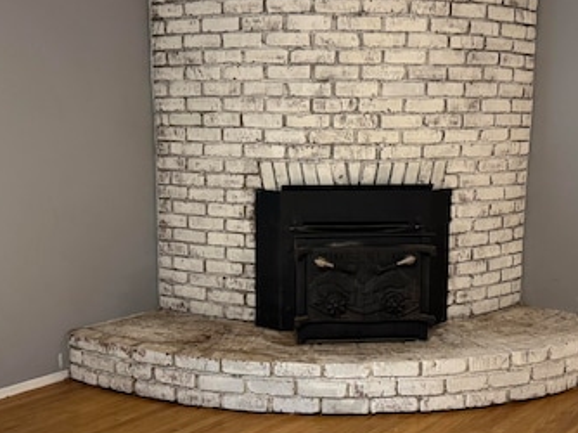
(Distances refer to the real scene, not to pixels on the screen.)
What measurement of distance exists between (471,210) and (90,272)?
1.94m

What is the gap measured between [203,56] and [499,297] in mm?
1999

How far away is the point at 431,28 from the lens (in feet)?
12.2

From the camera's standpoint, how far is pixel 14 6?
3.38 metres

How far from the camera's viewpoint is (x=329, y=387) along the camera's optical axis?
3250mm

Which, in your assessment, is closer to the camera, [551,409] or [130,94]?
[551,409]

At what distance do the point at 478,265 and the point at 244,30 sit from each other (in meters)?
1.69

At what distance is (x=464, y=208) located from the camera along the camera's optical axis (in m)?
3.92

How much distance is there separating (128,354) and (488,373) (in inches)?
63.4

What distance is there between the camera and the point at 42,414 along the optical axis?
3261 mm

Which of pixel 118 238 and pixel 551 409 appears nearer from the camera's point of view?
pixel 551 409

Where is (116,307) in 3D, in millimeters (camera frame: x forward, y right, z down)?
(3950, -879, 466)

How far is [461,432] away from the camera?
307cm

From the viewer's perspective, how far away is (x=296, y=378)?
3258 mm

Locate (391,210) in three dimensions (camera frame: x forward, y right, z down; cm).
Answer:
(373, 50, -3)

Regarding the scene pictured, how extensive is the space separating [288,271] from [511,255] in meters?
1.27

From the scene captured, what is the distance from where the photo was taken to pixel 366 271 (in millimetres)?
3524

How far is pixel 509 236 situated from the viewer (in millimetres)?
4115

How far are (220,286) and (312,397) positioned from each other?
36.1 inches

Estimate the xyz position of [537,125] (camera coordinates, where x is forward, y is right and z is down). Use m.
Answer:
(4.11, 1.33, -0.49)
